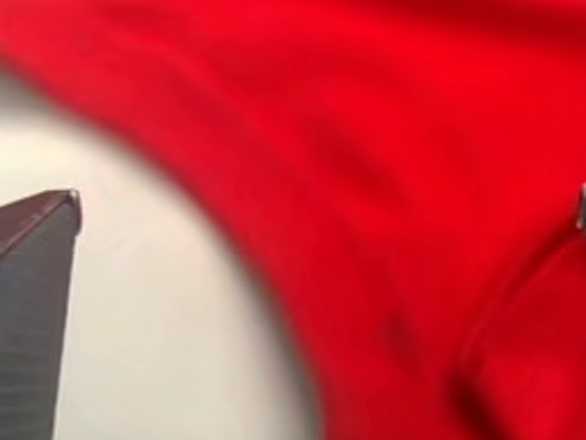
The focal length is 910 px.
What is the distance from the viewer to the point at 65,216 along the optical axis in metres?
0.097

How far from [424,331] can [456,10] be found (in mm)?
84

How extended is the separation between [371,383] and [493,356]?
2.4 cm

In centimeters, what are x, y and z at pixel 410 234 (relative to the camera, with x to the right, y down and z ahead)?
(2.3, 0.3, 18.3)

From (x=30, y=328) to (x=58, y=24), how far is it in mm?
133

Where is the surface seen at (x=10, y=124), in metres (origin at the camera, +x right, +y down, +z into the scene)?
(-0.062, -0.021, 0.192)

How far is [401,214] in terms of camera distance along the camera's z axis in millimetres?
186

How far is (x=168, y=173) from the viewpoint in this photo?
0.619 feet

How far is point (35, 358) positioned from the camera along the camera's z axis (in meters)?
0.082

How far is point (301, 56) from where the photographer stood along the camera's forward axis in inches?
8.00

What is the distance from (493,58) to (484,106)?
0.015 metres

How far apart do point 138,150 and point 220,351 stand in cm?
5.0

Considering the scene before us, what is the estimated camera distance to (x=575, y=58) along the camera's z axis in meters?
0.214

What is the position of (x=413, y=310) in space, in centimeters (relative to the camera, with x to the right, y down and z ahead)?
(2.3, 1.7, 17.5)

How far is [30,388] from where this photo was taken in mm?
80

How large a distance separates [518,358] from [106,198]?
8.6 centimetres

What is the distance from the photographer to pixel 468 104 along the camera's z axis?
0.203 meters

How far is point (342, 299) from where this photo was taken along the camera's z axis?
0.573 feet
